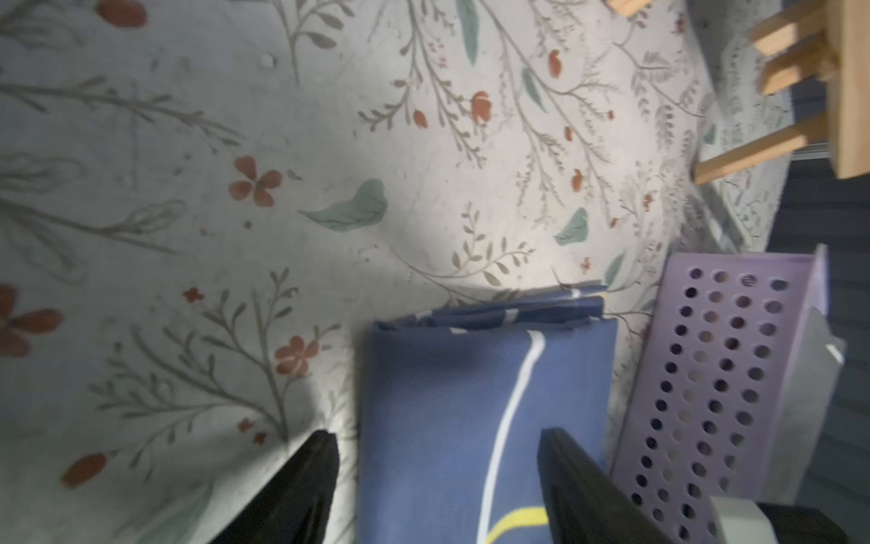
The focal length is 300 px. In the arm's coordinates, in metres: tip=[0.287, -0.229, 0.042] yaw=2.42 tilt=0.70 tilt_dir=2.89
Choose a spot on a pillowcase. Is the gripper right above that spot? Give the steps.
Pillowcase: pixel (470, 400)
Spot straight below the gripper: (408, 418)
Offset right in the image ≈ 0.025 m
Offset up in the image ≈ -0.002 m
Image right, in the arm's axes = (cos(yaw), sin(yaw)) = (cos(2.42), sin(2.42)) = (-0.751, 0.661)
Image up, in the arm's axes = (-sin(yaw), cos(yaw)) = (-0.661, -0.751)
Move = offset right × image right + offset up × image up = 0.025 × (-0.751, 0.661) + (-0.002) × (-0.661, -0.751) = (-0.017, 0.018) m
New position = tip + move = (0.287, -0.229) + (-0.017, 0.018) = (0.270, -0.211) m
Length of the move = √((-0.017)² + 0.018²) = 0.025 m
Lined up (within 0.02 m)? 0.025 ≥ 0.02, so no
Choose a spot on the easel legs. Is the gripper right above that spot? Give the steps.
Easel legs: pixel (776, 141)
Spot straight below the gripper: (408, 418)
Offset right in the image ≈ 0.289 m
Offset up in the image ≈ 0.113 m
Image right, in the arm's axes = (cos(yaw), sin(yaw)) = (cos(2.42), sin(2.42)) = (-0.751, 0.661)
Image up, in the arm's axes = (-sin(yaw), cos(yaw)) = (-0.661, -0.751)
Move = offset right × image right + offset up × image up = 0.289 × (-0.751, 0.661) + 0.113 × (-0.661, -0.751) = (-0.292, 0.106) m
New position = tip + move = (0.287, -0.229) + (-0.292, 0.106) = (-0.005, -0.123) m
Length of the move = √((-0.292)² + 0.106²) = 0.311 m
Lined up (within 0.02 m)? 0.311 ≥ 0.02, so no
